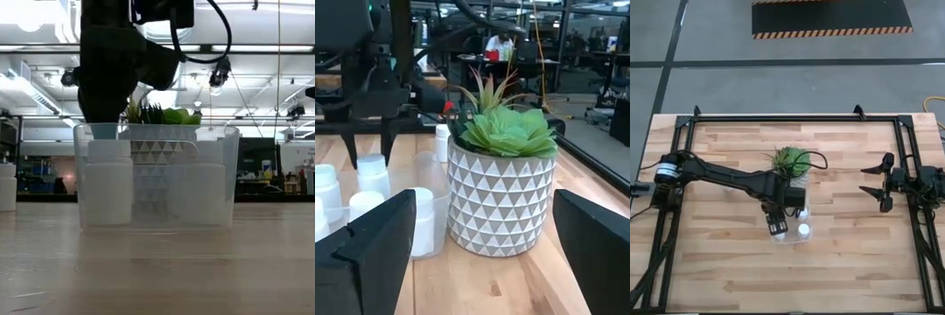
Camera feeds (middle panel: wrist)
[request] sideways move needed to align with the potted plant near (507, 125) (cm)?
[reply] Something like 3.6 cm right.
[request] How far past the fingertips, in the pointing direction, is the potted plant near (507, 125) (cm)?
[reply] It's 20.9 cm.
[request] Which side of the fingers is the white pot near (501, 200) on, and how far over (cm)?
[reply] That's 2.8 cm right.
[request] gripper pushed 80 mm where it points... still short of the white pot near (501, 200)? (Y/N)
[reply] Y
